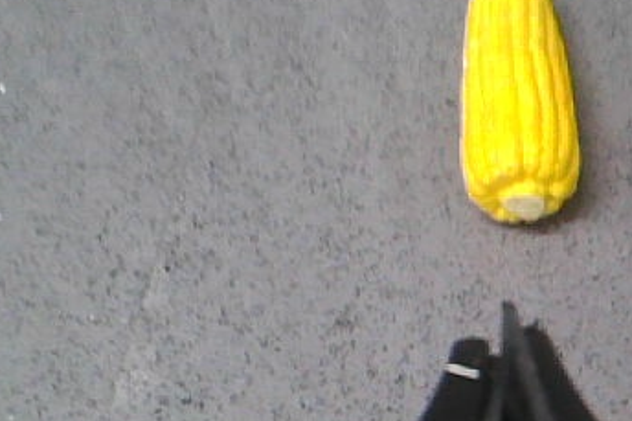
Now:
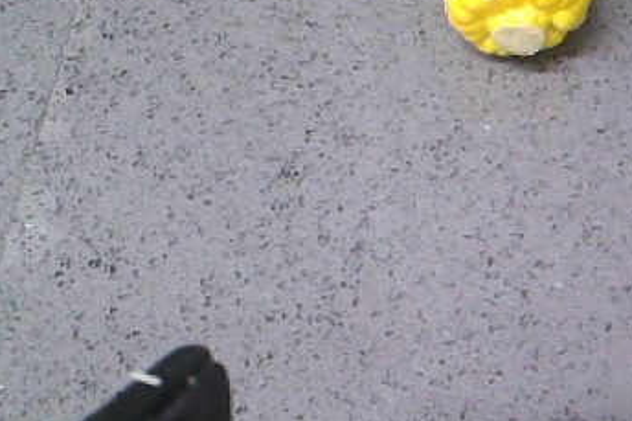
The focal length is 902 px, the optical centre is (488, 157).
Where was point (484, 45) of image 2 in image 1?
[497, 213]
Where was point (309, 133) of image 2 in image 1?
[359, 290]
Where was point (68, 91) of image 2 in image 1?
[167, 268]
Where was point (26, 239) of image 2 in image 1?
[132, 385]
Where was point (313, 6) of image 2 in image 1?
[360, 193]
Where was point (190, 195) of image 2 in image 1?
[263, 344]
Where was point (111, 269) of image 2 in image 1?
[200, 405]
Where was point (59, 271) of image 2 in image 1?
[158, 408]
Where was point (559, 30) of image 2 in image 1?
[555, 198]
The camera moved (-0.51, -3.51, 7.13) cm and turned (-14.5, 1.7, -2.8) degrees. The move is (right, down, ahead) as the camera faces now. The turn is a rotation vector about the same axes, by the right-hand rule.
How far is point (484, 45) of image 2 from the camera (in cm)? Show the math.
Match in image 1: (497, 213)
Lens distortion: small
Without the rotation = (497, 213) rotated by (14.5, -1.7, 2.8) degrees = (473, -18)
Disparity in y = -18 - 45 = -63 px
Pixels from centre = -18 - 157 = -175 px
Depth = (focal length * move down - pixels from centre * move ahead) / disparity = (902 * (-3.51) - (-175) * 7.13) / (-63) = (-3166.02 - (-1247.75)) / (-63) = -1918.27 / (-63) = 30.4 cm
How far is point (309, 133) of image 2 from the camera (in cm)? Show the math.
Match in image 1: (359, 290)
Lens distortion: small
Without the rotation = (359, 290) rotated by (14.5, -1.7, 2.8) degrees = (331, 53)
Disparity in y = 53 - 133 = -80 px
Pixels from centre = 53 - 157 = -104 px
Depth = (focal length * move down - pixels from centre * move ahead) / disparity = (902 * (-3.51) - (-104) * 7.13) / (-80) = (-3166.02 - (-741.52)) / (-80) = -2424.5 / (-80) = 30.3 cm
